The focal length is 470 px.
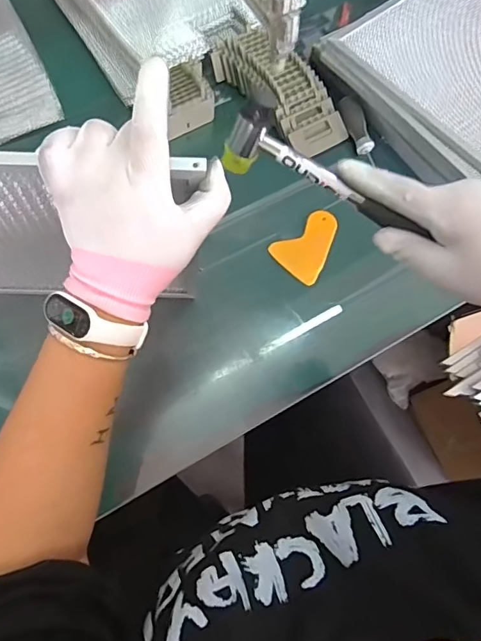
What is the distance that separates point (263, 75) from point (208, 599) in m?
0.632

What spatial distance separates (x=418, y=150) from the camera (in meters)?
0.637

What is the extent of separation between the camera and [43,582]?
11.46 inches

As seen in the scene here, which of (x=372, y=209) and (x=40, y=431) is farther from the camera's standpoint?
(x=372, y=209)

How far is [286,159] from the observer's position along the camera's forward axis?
1.157 feet

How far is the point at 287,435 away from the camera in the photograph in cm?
73.0

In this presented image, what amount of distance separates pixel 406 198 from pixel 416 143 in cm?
36.0

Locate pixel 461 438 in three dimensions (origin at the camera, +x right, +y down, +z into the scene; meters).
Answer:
(0.450, 0.242, 1.035)

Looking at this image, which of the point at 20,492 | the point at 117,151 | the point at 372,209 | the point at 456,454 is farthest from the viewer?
the point at 456,454

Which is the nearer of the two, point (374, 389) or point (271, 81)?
point (271, 81)

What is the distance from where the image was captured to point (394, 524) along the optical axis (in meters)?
0.305

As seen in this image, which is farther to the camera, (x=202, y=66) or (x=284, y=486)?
(x=284, y=486)

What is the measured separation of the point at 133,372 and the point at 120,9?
1.686 feet

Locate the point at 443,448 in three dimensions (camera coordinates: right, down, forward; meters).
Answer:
(0.439, 0.280, 1.097)

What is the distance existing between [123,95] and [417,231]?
1.620ft

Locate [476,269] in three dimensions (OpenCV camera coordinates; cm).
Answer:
(15.2, -3.4, 32.4)

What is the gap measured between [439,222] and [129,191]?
0.202 metres

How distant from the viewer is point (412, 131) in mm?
624

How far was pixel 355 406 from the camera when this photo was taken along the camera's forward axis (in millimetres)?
738

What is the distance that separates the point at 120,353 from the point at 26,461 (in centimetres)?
9.6

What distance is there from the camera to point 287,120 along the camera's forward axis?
25.49 inches

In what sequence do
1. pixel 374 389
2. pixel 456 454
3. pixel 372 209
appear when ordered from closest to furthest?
pixel 372 209 → pixel 456 454 → pixel 374 389

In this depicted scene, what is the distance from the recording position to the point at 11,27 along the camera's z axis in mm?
618
